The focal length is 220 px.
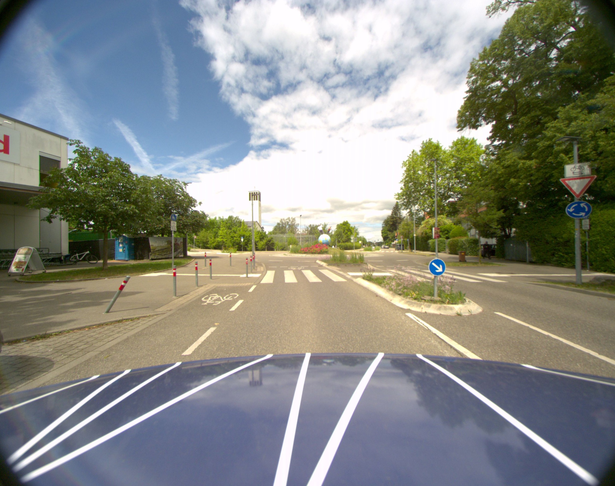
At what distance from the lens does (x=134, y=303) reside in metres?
6.22

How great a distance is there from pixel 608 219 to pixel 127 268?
88.7 ft

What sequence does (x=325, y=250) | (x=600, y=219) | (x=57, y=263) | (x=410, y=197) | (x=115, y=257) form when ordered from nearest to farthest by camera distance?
(x=600, y=219)
(x=57, y=263)
(x=115, y=257)
(x=325, y=250)
(x=410, y=197)

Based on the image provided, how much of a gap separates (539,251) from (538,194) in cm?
511

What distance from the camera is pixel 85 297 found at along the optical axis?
6862 mm

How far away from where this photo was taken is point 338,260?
52.5 ft

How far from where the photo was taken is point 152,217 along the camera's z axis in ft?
43.7

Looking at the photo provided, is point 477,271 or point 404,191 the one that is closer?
point 477,271

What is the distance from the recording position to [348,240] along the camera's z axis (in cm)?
7132

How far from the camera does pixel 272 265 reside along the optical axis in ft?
53.0

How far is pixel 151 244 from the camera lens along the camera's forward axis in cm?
1803

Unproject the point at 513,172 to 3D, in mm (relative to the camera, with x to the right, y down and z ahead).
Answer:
(13787, -4872, 14545)

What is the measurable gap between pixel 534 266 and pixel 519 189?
532 centimetres

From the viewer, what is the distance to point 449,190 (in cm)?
4544

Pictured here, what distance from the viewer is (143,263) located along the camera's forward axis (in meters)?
17.2

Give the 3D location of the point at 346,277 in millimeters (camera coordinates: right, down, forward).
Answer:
(1823, 1517, 10403)

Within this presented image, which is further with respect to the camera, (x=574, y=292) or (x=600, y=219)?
(x=600, y=219)

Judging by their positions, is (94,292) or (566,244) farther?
(566,244)

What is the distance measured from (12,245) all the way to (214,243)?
3412 cm

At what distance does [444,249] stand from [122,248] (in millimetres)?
41392

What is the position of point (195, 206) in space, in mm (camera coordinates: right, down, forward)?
(-11699, -4011, 22249)

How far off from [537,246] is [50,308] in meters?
24.7

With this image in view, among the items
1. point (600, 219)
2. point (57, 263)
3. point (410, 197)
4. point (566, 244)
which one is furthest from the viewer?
point (410, 197)
